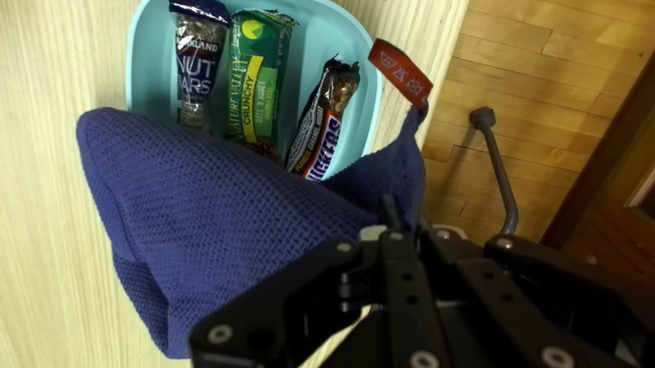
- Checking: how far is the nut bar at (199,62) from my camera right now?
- The nut bar at (199,62) sits about 26.2 centimeters away.
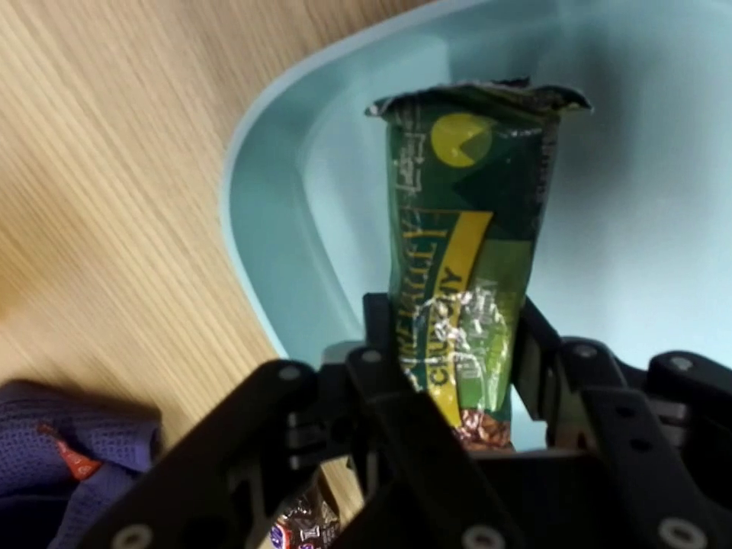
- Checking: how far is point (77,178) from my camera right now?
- Point (77,178) sits about 21.8 centimeters away.
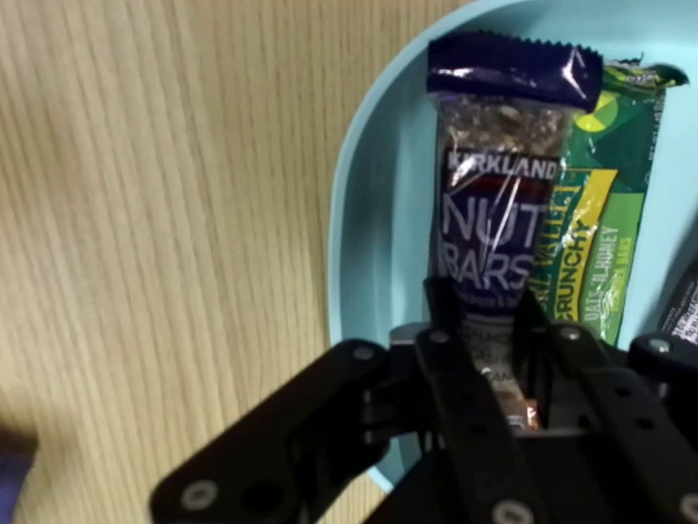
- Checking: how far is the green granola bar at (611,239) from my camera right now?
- The green granola bar at (611,239) sits about 17.1 centimeters away.
